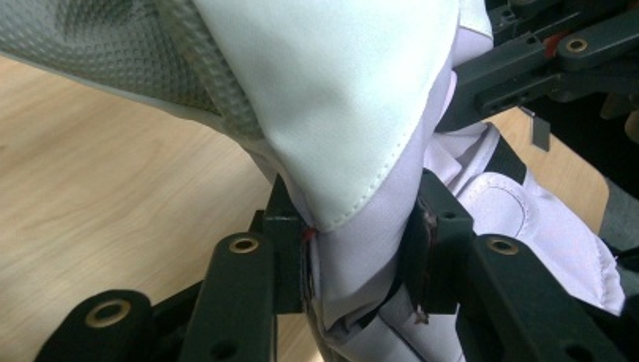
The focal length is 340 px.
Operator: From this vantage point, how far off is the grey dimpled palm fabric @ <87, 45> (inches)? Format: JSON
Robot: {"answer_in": 3.3}
